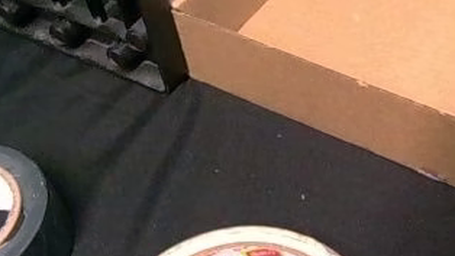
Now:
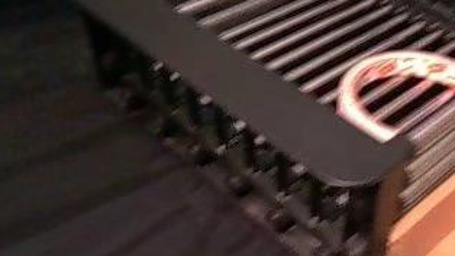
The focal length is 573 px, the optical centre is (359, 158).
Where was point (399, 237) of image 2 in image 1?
[182, 4]
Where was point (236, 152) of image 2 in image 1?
out of view
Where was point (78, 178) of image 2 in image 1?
out of view
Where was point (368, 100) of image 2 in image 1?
out of view
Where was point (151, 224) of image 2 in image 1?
out of view
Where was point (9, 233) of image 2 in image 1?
out of view
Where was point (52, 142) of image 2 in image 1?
out of view
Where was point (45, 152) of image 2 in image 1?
out of view
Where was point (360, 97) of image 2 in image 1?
out of view
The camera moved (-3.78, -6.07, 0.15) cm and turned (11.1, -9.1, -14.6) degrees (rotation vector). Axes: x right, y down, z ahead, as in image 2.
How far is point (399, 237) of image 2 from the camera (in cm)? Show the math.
Same point in image 1: (182, 4)
Lens distortion: small
Without the rotation = (182, 4) rotated by (-11.1, 9.1, 14.6) degrees = (309, 95)
Disparity in y = 95 - 237 = -142 px
Pixels from centre = 95 - 158 = -63 px
Depth = (focal length × move down - pixels from centre × move ahead) / disparity = (573 × (-6.07) - (-63) × 0.15) / (-142) = (-3478.11 - (-9.45)) / (-142) = -3468.66 / (-142) = 24.4 cm
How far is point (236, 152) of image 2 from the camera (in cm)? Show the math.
Same point in image 1: out of view, so can't triangulate
Depth ≈ 29.4 cm
